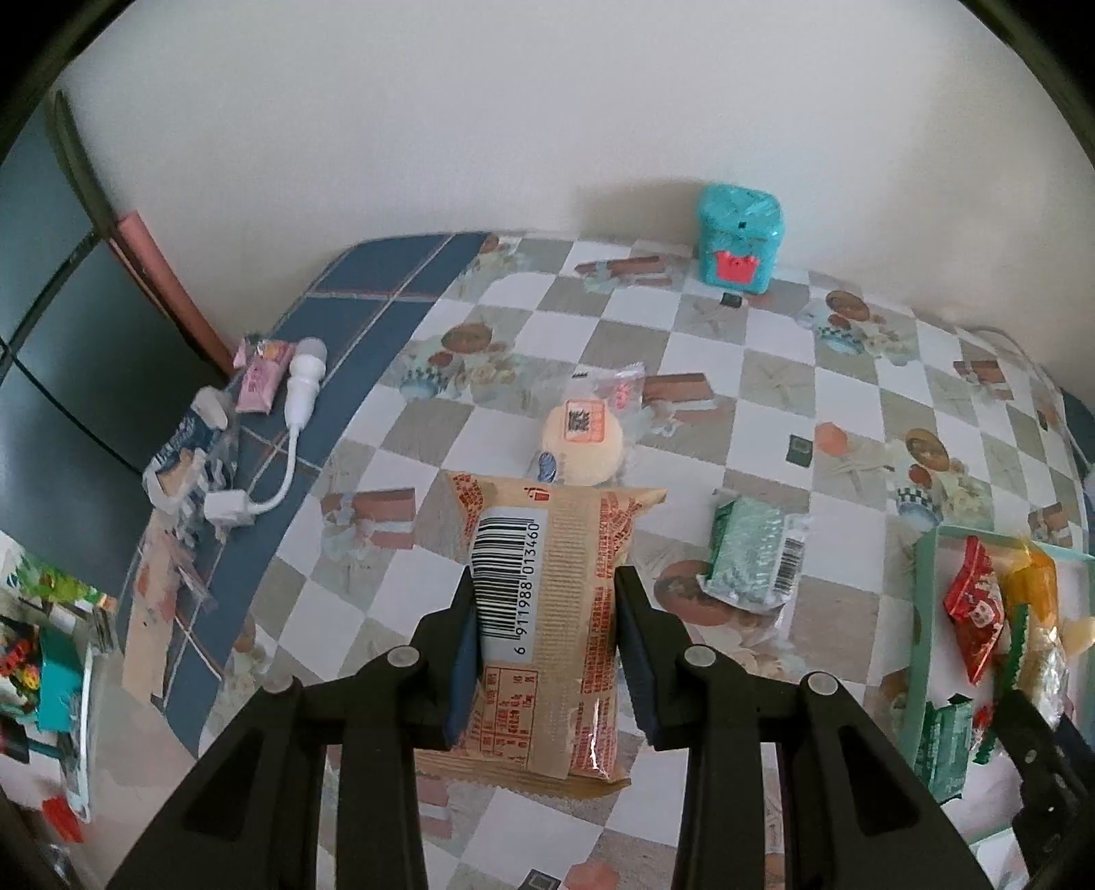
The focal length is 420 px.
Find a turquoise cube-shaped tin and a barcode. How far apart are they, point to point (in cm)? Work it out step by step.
Turquoise cube-shaped tin: at (739, 239), depth ≈ 30.4 cm
Barcode: at (508, 580), depth ≈ 10.1 cm
Offset in the image plane ≈ 29.4 cm
Depth offset = 30.4 − 10.1 = 20.3 cm
Total distance = √(offset in the image plane² + depth offset²) = √(29.4² + 20.3²) = 35.7 cm
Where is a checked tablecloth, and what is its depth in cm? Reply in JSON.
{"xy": [739, 383], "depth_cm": 30.7}
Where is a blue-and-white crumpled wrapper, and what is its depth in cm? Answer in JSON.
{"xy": [184, 458], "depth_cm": 34.7}
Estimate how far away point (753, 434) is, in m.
0.283
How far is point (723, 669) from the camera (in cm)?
7.0
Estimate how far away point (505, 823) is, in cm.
18.3
